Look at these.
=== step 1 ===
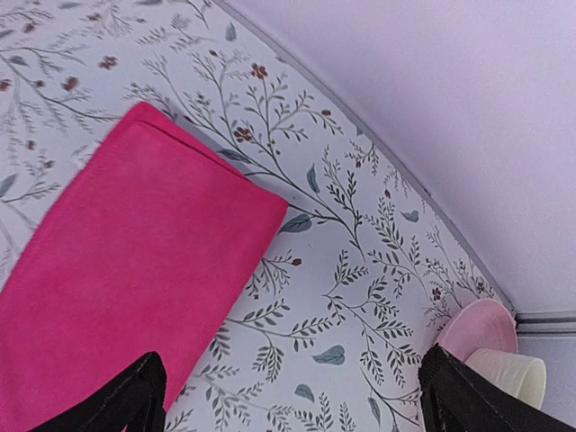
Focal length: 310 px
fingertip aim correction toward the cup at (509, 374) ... right: 227 mm / down: 161 mm
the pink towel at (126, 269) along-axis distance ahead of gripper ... 95 mm
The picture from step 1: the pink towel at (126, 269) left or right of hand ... left
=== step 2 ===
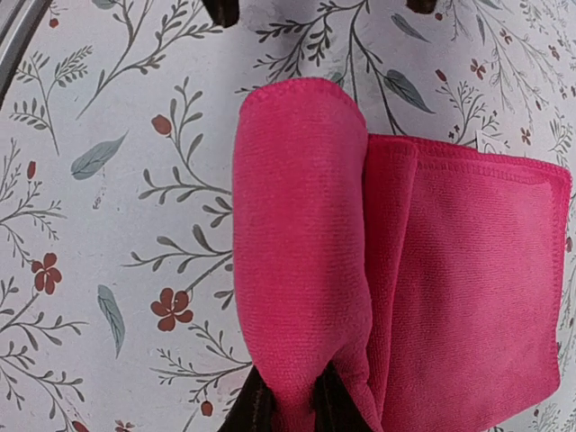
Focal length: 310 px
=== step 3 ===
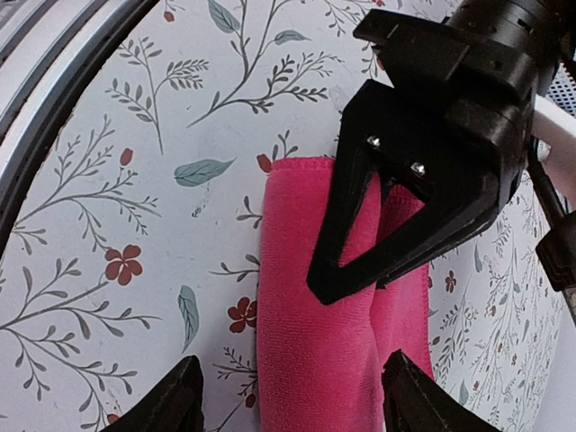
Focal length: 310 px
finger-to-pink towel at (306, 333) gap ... 24 mm
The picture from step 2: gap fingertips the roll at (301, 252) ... 47 mm
